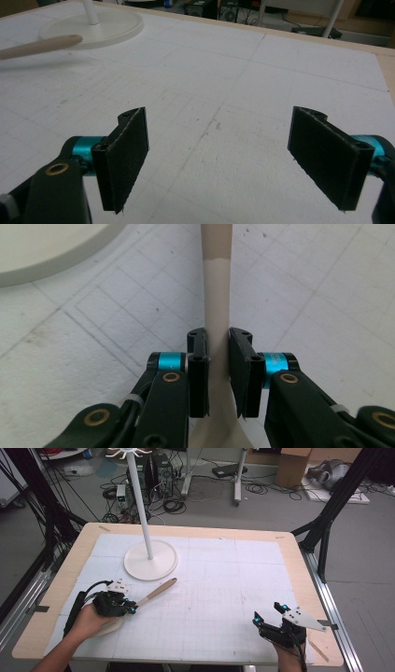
- Am I right that the spot at x=380, y=149 is closer to the camera than the spot at x=160, y=48, or not?
- yes
- Camera-to-spatula handle at pixel x=42, y=46 range?
- 0.307 m.
- I want to know how far the spatula handle at pixel x=42, y=46 is from the spot at x=258, y=173.
- My estimate is 0.354 m.
- distance from camera to the spot at x=282, y=126?
- 0.228 m, roughly.
- Less than 0.2 m from the camera: is that where the spot at x=164, y=119 is?
- no
- Does the spot at x=258, y=173 or the spot at x=234, y=112 sit farther from the camera?
- The spot at x=234, y=112 is deeper.
- How far is the spot at x=181, y=12 from the spot at x=160, y=48?
- Around 2.608 m.
- Say the depth of the spot at x=181, y=12.
- I'd say 2.685 m.
